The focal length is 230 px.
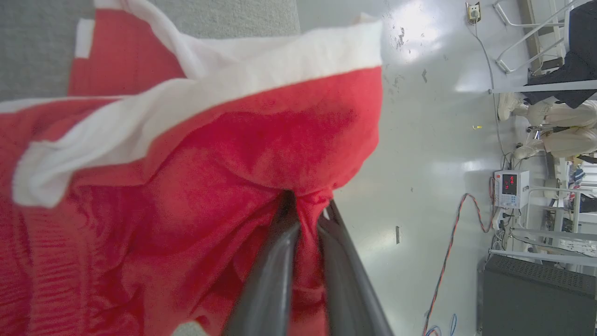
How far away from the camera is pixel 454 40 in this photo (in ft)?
3.852

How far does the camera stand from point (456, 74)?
3.899ft

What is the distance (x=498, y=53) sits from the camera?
1.600 meters

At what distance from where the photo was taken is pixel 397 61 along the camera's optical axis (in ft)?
2.924

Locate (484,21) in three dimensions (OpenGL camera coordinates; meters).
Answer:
(1.214, 0.954, -1.449)

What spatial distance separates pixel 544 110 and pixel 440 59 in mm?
1473

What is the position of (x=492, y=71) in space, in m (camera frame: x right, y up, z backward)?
(1.307, 0.646, -1.513)

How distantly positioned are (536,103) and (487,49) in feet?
2.780

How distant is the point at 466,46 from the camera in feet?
4.109

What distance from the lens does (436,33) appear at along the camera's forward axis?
1.063 m

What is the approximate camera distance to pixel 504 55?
66.06 inches

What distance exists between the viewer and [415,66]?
97.2 centimetres

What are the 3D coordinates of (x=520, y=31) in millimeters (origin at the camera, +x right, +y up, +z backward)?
(1927, 1187, -1906)

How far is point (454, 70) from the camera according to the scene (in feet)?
3.864

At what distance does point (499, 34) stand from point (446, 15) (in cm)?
91.3

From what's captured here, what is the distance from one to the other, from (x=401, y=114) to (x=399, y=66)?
18.6 cm
